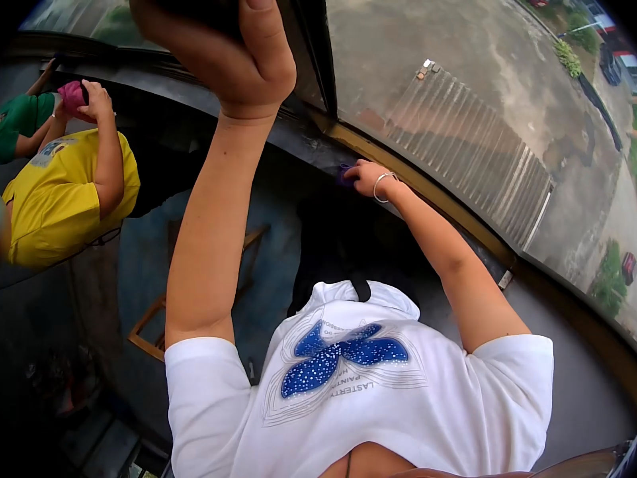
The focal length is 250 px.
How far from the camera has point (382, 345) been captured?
0.241 meters

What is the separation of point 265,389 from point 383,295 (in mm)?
321

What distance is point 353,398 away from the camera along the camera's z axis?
0.188m

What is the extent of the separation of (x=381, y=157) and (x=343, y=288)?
32.2 cm

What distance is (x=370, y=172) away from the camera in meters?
0.480

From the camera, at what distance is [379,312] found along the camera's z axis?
41.3cm

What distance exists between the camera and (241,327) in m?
1.550

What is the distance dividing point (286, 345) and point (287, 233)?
1.170m

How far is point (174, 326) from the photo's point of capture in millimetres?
193

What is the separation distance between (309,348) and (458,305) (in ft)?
0.699

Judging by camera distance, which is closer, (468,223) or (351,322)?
(351,322)

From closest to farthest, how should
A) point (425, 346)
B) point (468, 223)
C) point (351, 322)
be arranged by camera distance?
point (425, 346) → point (351, 322) → point (468, 223)

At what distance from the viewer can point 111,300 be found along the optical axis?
1673 mm

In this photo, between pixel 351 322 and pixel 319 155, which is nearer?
pixel 351 322

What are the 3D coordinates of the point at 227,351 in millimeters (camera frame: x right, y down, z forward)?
(-88, 107, 207)

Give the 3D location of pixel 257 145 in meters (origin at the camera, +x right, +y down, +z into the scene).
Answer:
(-0.048, -0.074, 0.178)

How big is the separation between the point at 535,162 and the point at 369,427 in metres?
6.633

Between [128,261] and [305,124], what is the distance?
1.897 metres

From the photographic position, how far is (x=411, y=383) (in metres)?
0.184

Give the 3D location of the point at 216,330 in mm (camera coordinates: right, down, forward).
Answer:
(-101, 89, 214)

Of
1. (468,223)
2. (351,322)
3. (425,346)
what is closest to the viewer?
(425,346)

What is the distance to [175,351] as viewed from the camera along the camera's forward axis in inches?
7.14
